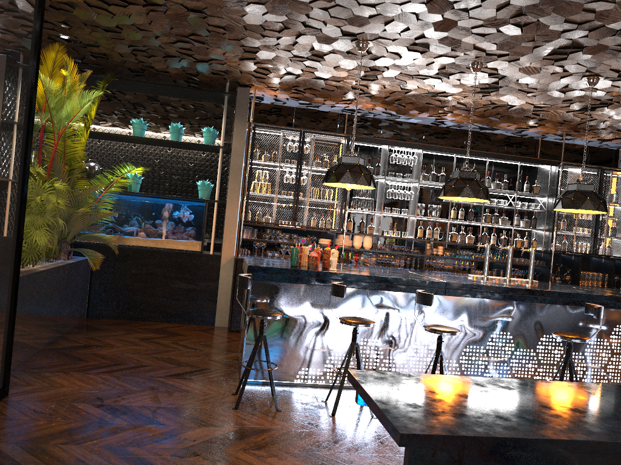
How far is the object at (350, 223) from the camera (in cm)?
861.0
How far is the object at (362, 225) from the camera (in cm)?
860.9
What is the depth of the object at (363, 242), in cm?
851.0
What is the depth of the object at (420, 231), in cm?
879.4
